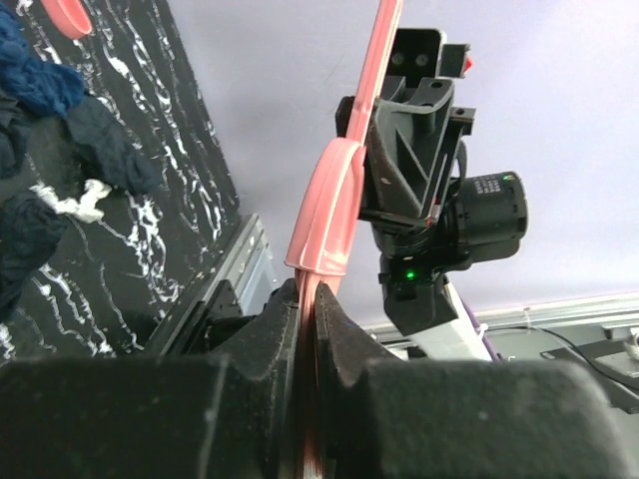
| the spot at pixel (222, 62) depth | 56.6 cm |
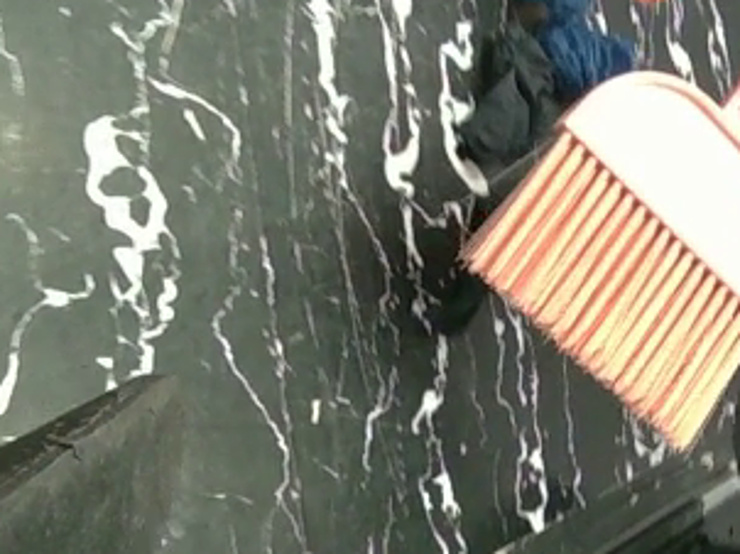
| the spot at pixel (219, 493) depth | 33.8 cm |
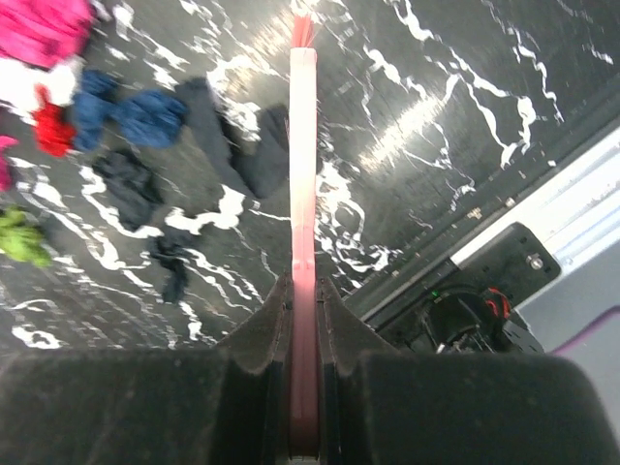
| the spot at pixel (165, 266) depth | 34.6 cm |
